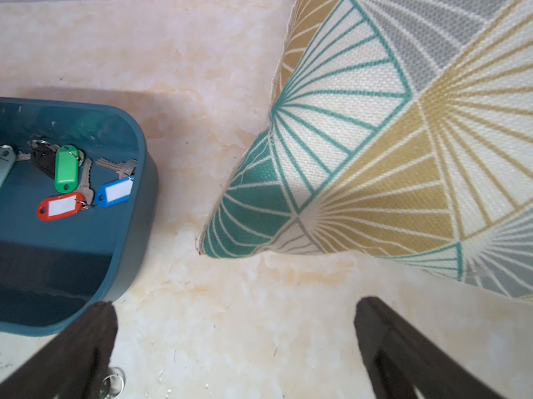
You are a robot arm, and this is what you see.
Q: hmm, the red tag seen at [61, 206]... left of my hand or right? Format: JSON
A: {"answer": "left"}
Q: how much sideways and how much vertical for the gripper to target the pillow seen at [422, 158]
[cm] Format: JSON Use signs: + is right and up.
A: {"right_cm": 8.7, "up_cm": 4.0}
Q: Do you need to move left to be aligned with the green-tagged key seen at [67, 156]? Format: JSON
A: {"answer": true}
